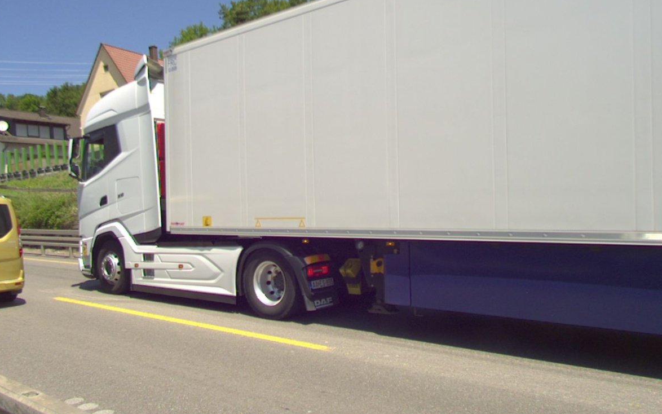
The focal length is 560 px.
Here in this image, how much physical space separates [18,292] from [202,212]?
270 centimetres

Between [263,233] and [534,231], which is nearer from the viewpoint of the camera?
[534,231]

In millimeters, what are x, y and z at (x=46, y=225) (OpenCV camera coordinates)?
(-4070, 257, 7783)

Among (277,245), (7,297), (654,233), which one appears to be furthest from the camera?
(277,245)

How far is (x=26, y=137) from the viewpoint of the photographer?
54961 mm

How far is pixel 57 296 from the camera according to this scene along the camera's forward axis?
769 centimetres

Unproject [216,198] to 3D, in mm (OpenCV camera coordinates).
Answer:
(-1842, -135, 8929)

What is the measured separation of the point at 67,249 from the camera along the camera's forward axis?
9373 mm

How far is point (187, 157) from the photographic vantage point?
8486 millimetres

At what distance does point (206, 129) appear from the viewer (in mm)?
8568

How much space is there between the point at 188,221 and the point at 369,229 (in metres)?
3.28

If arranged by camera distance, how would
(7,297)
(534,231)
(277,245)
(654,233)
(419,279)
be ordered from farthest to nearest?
(277,245), (7,297), (419,279), (534,231), (654,233)

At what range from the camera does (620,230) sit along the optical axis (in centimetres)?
495

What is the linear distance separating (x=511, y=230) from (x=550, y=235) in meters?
0.35

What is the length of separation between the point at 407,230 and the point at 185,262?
393 cm

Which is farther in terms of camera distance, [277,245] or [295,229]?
[277,245]

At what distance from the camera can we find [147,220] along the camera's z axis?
9.20m

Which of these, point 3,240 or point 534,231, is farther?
point 3,240

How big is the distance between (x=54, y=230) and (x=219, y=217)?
242 cm

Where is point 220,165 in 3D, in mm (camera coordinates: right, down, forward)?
(-1591, -576, 7977)

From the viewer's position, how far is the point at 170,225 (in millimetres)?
8802

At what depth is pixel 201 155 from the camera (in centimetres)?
832

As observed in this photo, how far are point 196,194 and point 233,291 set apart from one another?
1601mm
